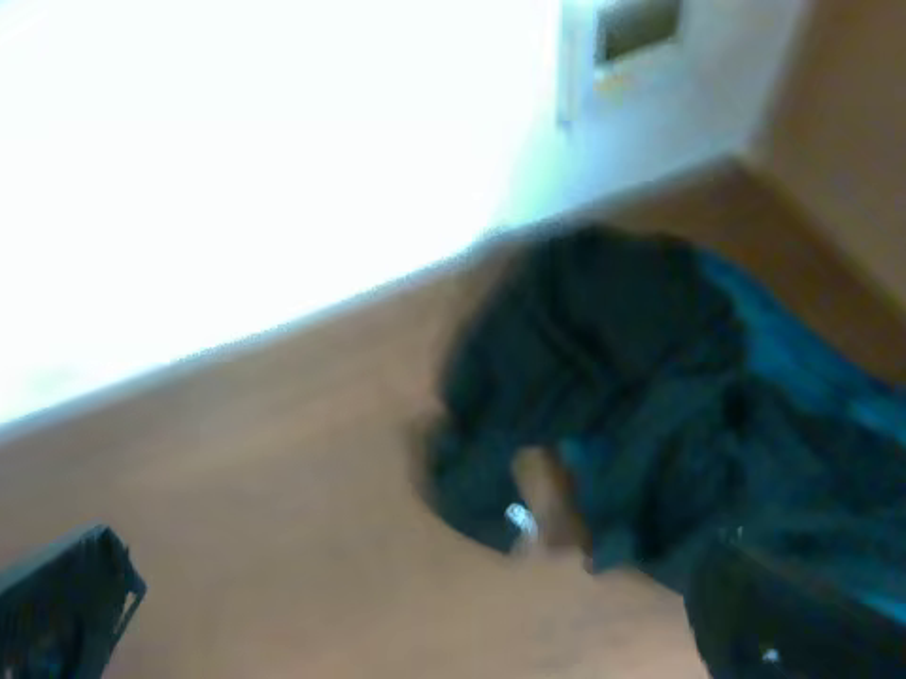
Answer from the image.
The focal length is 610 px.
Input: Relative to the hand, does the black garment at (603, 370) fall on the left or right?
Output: Right
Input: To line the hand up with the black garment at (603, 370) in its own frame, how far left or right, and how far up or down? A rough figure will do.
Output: 16 cm right, 17 cm down
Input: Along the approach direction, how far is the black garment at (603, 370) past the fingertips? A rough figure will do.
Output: 38 cm
